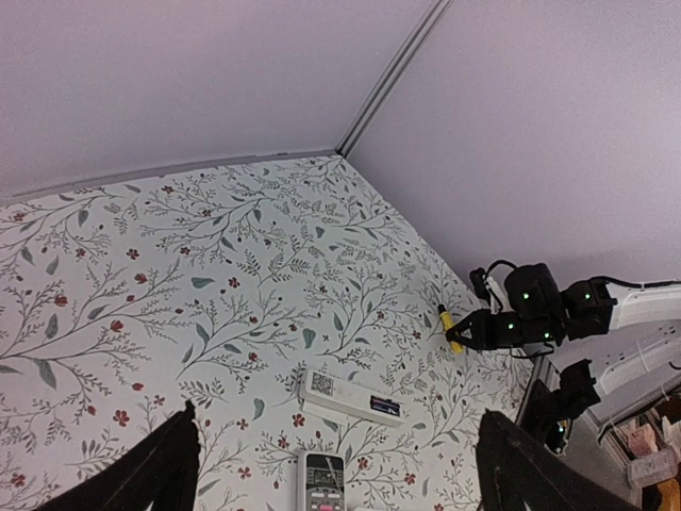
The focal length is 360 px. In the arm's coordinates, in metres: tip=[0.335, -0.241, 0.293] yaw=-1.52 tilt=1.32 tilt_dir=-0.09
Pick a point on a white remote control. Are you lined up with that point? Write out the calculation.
White remote control: pixel (320, 468)
Where the gripper would land if lowered straight down: (185, 506)
Offset right in the picture ≈ 0.132 m
Offset up in the picture ≈ 0.063 m
Picture right, in the arm's axes = (cos(yaw), sin(yaw)) = (cos(-1.52), sin(-1.52)) = (0.051, -0.999)
Picture up, in the arm's axes = (-sin(yaw), cos(yaw)) = (0.999, 0.051)
Move = offset right × picture right + offset up × picture up = 0.132 × (0.051, -0.999) + 0.063 × (0.999, 0.051) = (0.070, -0.129) m
New position = tip + move = (0.335, -0.241) + (0.070, -0.129) = (0.405, -0.370) m
Distance to move = √(0.070² + (-0.129)²) = 0.147 m
Lined up (within 0.02 m)? 0.147 ≥ 0.02, so no
